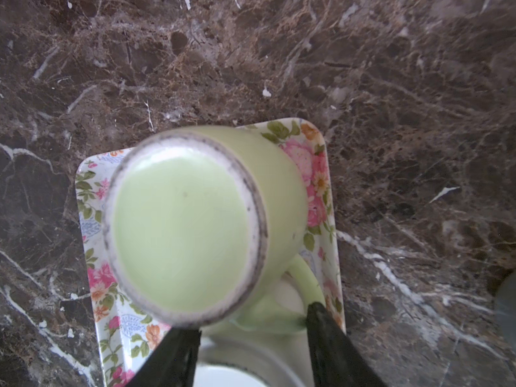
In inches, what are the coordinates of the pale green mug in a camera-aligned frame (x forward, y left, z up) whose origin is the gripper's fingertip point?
[-1.2, 0.5, 1.8]
